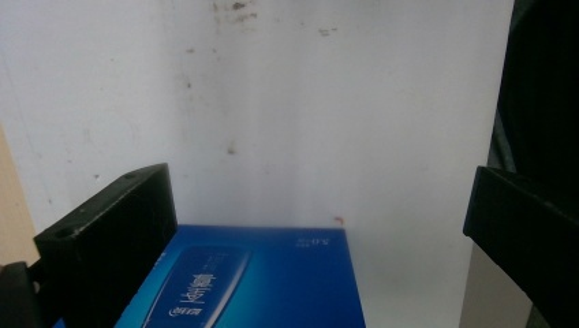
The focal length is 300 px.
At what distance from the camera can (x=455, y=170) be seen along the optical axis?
297 millimetres

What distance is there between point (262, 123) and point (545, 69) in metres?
0.309

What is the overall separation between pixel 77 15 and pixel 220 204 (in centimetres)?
22.6

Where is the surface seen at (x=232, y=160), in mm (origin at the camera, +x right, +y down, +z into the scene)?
(-59, -4, 309)

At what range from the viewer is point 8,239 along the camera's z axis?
1.176ft

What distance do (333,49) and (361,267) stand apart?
9.25 inches

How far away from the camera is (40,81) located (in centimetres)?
29.6

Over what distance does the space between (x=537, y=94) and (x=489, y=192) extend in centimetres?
34.3

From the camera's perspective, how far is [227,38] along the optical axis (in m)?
0.274

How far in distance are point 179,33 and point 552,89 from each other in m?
0.392

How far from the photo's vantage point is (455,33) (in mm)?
261

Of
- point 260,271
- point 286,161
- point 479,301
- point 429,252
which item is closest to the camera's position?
point 260,271

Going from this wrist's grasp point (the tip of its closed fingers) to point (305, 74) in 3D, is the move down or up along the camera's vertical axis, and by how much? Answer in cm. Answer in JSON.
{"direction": "up", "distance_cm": 9.2}

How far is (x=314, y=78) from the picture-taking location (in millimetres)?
280

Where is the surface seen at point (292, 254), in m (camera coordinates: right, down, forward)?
(0.003, 0.084, 0.274)

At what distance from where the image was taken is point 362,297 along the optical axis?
0.349m

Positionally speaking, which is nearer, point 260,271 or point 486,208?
point 486,208

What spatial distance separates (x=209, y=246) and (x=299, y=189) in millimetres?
107

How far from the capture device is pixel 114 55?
11.20 inches

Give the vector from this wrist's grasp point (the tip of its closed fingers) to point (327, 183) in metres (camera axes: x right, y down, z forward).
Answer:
(0.029, 0.013, 0.196)

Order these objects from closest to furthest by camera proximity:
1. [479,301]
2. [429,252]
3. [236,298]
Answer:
[236,298], [429,252], [479,301]

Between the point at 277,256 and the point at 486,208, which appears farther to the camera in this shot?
the point at 277,256

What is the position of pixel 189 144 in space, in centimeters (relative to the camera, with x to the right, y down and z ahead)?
(-10.4, -2.1, 30.6)

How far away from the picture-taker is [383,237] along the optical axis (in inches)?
12.76

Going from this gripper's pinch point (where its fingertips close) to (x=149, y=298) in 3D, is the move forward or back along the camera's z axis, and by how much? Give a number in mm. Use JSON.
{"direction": "forward", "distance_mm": 105}

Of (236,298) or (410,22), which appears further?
(410,22)

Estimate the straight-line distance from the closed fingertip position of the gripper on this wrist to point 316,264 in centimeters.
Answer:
16.7
